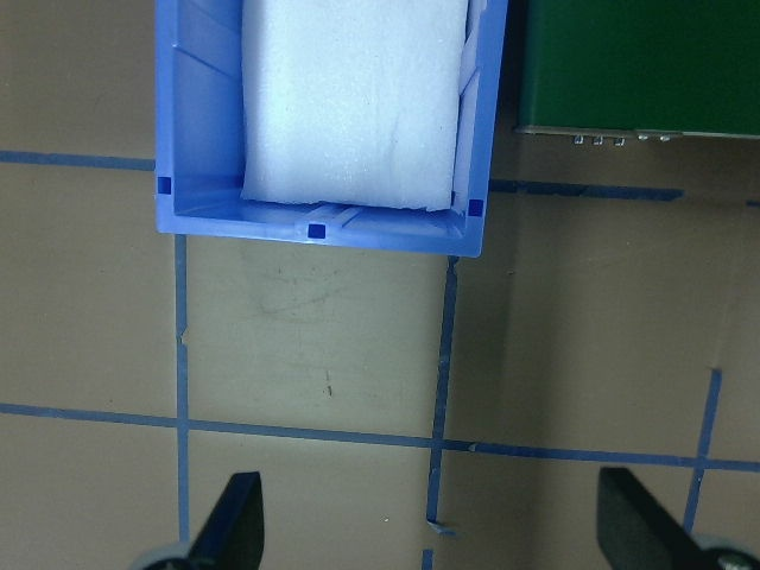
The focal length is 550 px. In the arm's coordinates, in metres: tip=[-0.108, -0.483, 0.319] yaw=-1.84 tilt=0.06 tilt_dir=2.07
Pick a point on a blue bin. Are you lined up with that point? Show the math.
Blue bin: at (198, 82)
Going straight down, the gripper lands at: (417, 293)
Offset right in the picture ≈ -0.139 m
Offset up in the picture ≈ 0.160 m
Picture right, in the arm's axes = (cos(yaw), sin(yaw)) = (cos(-1.84), sin(-1.84)) = (-0.266, -0.964)
Picture up, in the arm's axes = (-sin(yaw), cos(yaw)) = (0.964, -0.266)
Move = offset right × picture right + offset up × picture up = -0.139 × (-0.266, -0.964) + 0.160 × (0.964, -0.266) = (0.191, 0.091) m
Target = tip + move = (-0.108, -0.483) + (0.191, 0.091) = (0.083, -0.392) m
Length of the move = √(0.191² + 0.091²) = 0.212 m
Lined up (within 0.02 m)? 0.212 ≥ 0.02, so no
